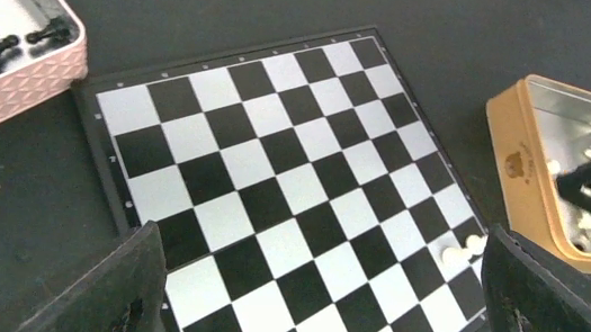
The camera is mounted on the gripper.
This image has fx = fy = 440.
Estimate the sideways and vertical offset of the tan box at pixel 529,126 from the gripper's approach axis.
You'd move 19.3 centimetres to the right and 13.2 centimetres down.

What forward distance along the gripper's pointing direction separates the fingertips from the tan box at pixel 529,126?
About 30.0 centimetres along the axis.

